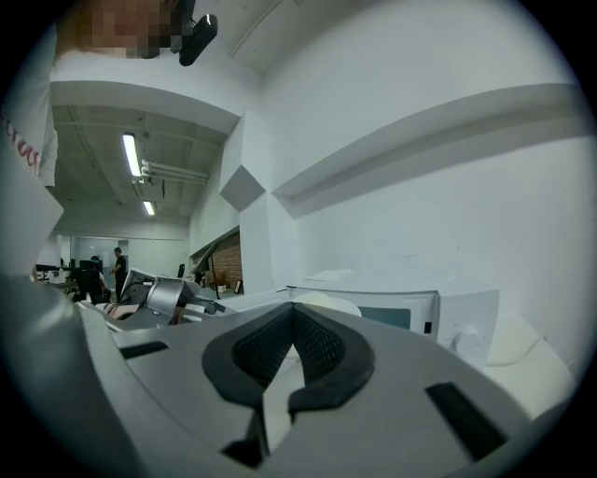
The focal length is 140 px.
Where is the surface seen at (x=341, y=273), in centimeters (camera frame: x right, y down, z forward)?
(15.4, 12.9, 45.9)

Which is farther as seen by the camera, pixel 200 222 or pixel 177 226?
pixel 177 226

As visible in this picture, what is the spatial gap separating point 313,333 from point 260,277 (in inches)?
30.57

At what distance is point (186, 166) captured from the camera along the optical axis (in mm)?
2489

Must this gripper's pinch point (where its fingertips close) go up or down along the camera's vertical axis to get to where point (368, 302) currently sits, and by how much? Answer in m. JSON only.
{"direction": "down", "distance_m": 0.078}

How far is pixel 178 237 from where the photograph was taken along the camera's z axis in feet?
15.76

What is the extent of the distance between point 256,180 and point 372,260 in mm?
722

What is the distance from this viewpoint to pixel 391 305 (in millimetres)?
211

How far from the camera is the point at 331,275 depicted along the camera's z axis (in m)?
0.44

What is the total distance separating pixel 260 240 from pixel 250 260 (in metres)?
0.19

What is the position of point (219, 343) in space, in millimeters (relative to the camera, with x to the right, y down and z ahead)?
(-37, 52, 53)

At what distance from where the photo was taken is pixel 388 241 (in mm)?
508

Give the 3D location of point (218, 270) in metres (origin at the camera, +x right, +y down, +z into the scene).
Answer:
(-1.286, 0.576, 2.115)

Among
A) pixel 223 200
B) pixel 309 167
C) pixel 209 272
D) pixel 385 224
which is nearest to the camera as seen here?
pixel 385 224

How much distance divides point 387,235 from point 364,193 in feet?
0.70

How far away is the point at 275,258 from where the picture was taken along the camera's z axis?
745 millimetres

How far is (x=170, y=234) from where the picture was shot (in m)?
4.58

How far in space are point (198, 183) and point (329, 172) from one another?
3.20 metres

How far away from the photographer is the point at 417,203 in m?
0.43

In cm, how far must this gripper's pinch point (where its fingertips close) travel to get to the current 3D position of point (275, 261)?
64.8

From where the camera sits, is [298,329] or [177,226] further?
[177,226]

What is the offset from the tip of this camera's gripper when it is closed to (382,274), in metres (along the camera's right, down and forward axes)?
(0.360, 0.110, 0.408)

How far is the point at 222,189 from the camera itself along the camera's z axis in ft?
3.05

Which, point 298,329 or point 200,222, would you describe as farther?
point 200,222

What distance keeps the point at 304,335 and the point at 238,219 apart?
4.261 feet

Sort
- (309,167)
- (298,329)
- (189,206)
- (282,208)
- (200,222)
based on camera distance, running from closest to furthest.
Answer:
(298,329) < (309,167) < (282,208) < (200,222) < (189,206)

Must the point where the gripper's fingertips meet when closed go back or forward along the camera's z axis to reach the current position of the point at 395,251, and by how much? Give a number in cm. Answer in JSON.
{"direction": "forward", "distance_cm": 38.2}
